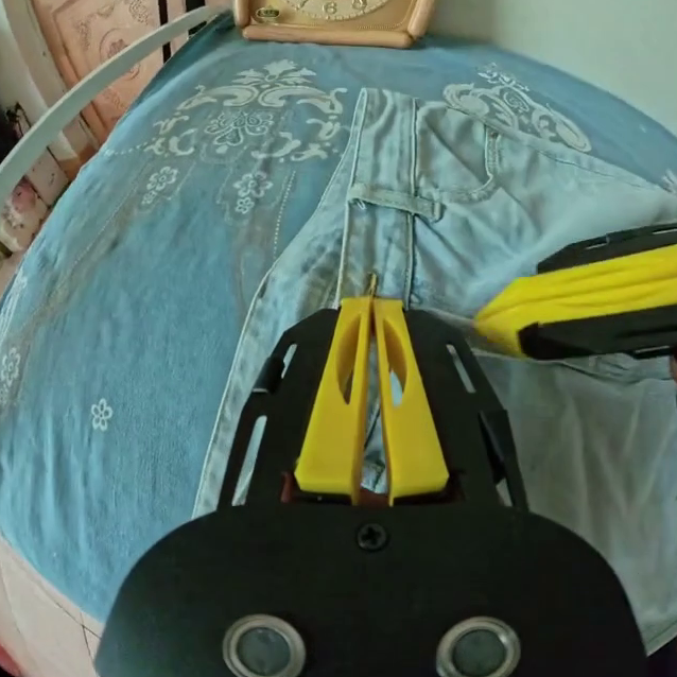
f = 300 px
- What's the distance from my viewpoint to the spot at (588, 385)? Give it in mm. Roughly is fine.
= 174
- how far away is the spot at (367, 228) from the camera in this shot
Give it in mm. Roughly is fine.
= 219
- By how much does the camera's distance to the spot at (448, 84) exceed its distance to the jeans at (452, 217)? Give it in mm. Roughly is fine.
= 126
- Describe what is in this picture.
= Black and yellow grippers are over a pair of light blue jeans lying on a table with a blue patterned cloth, with part of a clock at the back.
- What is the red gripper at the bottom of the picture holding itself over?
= The gripper is black and yellow, not red, and it is over the light blue jeans.
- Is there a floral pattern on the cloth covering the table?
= Yes, there is.
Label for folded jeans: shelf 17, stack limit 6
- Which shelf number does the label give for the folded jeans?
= Shelf 17
